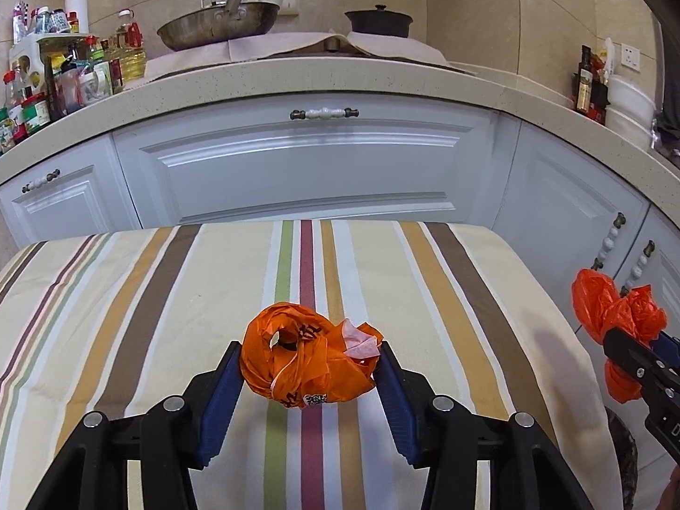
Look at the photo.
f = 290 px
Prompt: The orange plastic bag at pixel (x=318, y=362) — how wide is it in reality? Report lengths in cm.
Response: 5 cm.

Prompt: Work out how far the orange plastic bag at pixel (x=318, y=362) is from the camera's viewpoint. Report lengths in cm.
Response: 10 cm.

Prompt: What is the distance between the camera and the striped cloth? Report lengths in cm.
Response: 21 cm.

